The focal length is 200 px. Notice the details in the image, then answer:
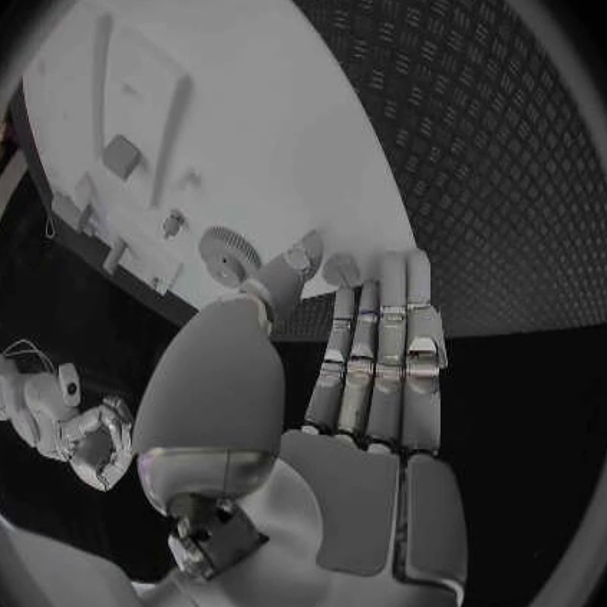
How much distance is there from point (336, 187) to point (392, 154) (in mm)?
32

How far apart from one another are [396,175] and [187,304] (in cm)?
39.7

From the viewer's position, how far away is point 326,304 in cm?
20.1

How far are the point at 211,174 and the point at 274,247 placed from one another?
64 mm

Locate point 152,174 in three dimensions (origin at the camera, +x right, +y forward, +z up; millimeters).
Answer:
(-105, 102, 76)

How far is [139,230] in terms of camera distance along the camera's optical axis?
0.17m

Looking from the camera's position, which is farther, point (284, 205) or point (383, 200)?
point (284, 205)

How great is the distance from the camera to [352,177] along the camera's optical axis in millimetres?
90

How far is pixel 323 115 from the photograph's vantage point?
0.07 metres

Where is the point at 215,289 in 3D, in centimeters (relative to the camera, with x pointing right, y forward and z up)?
(-11.8, 24.7, 1.7)

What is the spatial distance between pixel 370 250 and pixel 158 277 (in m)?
0.28

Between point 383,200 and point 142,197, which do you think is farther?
point 142,197

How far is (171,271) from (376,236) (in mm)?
236

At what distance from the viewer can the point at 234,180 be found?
10.8 cm

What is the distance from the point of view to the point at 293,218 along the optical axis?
12.2 cm

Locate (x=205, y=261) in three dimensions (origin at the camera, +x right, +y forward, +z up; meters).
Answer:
(-0.089, 0.164, 0.032)

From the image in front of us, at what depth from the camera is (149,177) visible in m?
0.10

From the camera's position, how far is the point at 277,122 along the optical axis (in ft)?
0.25

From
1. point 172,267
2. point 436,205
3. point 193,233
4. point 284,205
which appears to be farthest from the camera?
point 172,267

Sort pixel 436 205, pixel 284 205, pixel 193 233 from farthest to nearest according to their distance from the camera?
pixel 193 233 > pixel 284 205 > pixel 436 205

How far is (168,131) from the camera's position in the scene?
7.9cm

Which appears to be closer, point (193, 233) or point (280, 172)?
point (280, 172)

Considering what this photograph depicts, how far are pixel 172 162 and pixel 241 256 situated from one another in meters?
0.08
